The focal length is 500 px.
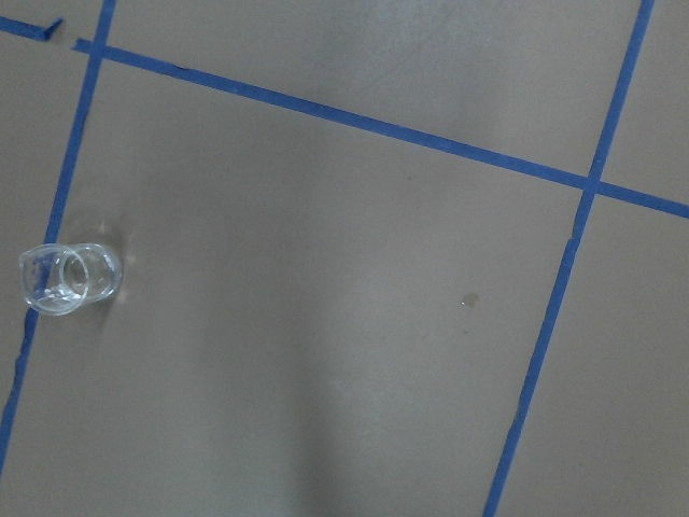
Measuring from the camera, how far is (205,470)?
40.8cm

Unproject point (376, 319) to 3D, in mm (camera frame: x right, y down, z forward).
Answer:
(24, 50, 399)

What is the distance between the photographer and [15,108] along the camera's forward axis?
389mm

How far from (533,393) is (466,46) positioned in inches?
11.01

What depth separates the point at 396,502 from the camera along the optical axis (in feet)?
1.341

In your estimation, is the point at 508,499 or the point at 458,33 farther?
the point at 508,499

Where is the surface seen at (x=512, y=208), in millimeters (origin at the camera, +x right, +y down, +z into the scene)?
(132, -38, 392)

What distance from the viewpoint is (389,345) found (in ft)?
1.313

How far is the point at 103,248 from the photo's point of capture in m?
0.395

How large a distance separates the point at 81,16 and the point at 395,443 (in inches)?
16.47

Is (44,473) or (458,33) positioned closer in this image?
(458,33)

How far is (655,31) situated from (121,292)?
46.6cm

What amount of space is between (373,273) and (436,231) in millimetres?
60

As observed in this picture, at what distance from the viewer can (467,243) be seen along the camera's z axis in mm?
395

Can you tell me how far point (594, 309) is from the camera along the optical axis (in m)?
0.398

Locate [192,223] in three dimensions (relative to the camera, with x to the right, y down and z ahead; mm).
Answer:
(-122, -26, 394)

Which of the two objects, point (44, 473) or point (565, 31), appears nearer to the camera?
point (565, 31)

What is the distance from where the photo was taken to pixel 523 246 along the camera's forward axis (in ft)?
1.295

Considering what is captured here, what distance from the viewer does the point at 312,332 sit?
400mm

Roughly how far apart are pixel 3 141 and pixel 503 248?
0.403 metres

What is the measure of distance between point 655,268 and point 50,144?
1.603ft
